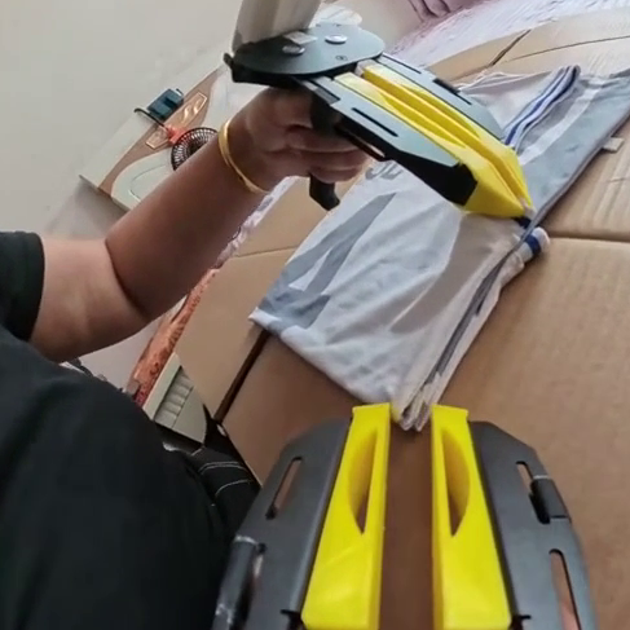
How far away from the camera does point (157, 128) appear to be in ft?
7.002

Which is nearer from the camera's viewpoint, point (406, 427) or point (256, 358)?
point (406, 427)

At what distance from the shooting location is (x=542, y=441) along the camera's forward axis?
0.694 feet

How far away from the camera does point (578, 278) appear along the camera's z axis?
267mm

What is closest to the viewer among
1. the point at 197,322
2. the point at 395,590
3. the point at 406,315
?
the point at 395,590

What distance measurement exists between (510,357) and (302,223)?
30.52 inches

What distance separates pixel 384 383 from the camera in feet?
1.150

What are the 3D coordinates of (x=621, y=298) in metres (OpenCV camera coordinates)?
(0.239, -0.029, 0.225)

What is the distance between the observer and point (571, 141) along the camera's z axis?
1.226ft

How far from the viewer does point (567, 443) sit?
0.645ft

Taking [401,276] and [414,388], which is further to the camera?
[401,276]

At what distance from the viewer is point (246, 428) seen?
0.588 meters

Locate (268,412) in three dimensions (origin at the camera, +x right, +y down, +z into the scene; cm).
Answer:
(-7.6, 14.7, 55.8)

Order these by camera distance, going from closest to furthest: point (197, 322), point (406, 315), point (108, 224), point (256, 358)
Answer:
1. point (406, 315)
2. point (256, 358)
3. point (197, 322)
4. point (108, 224)

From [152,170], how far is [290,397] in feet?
6.960

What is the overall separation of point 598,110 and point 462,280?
0.368m

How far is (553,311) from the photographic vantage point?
26.9cm

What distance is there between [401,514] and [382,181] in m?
0.619

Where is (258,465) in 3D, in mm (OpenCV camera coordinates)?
(-89, 211, 499)

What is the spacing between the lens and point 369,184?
74.8 cm

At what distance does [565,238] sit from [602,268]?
2.53 inches

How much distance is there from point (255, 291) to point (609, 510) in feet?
2.806

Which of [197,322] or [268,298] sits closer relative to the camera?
[268,298]
